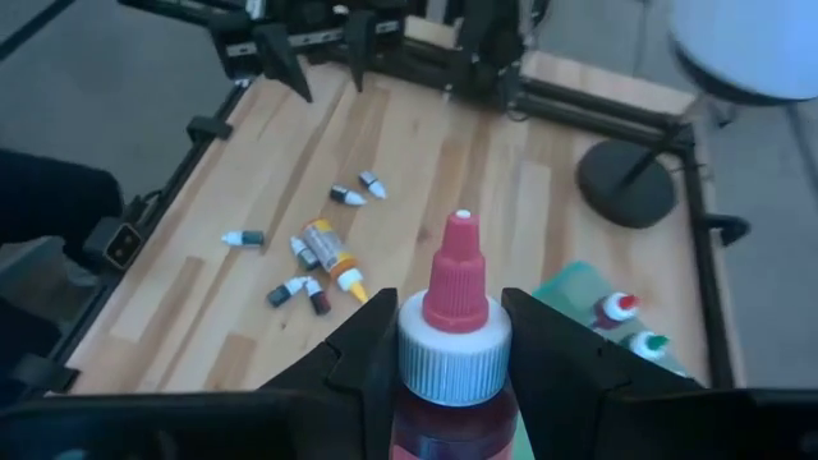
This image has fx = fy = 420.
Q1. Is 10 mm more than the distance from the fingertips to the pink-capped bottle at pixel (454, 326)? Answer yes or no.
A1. no

